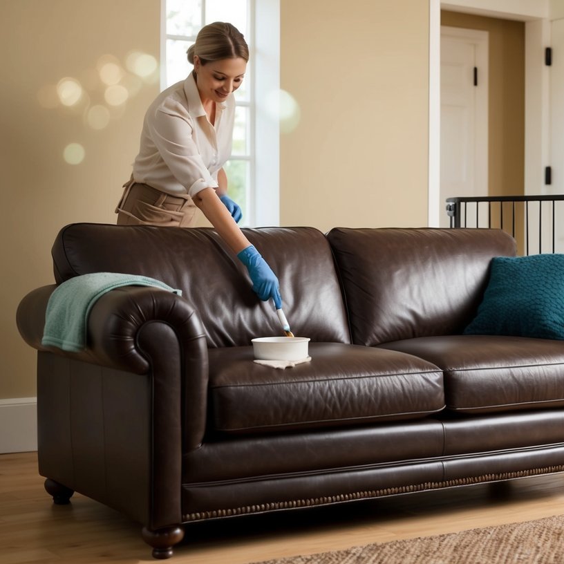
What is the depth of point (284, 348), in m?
2.584
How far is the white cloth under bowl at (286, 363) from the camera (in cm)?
254.9
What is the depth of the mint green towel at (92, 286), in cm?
253.7
